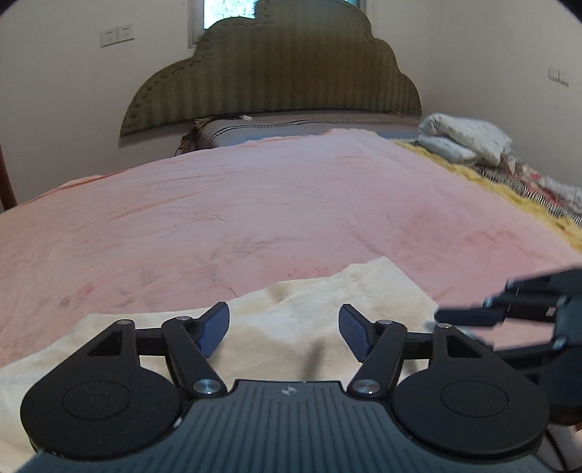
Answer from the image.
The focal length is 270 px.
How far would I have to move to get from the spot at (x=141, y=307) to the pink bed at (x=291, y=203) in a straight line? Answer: 258 millimetres
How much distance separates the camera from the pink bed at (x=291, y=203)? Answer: 411 millimetres
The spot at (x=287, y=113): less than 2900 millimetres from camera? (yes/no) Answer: Yes
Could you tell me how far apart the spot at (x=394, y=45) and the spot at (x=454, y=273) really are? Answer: 2008 millimetres
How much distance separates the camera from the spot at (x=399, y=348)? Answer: 80 millimetres
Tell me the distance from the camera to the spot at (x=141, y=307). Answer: 244 millimetres
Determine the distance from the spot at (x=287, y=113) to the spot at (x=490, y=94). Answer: 1506 millimetres
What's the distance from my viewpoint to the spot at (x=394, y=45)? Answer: 1521 millimetres
